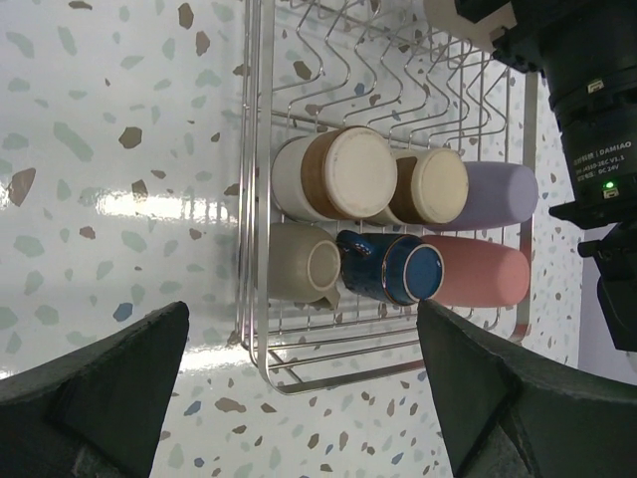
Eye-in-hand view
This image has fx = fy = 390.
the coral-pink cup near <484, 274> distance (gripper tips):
10.0 inches
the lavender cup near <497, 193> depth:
13.8 inches
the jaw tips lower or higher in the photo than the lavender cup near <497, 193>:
lower
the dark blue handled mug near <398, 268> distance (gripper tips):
7.2 inches
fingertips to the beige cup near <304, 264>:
5.5 inches
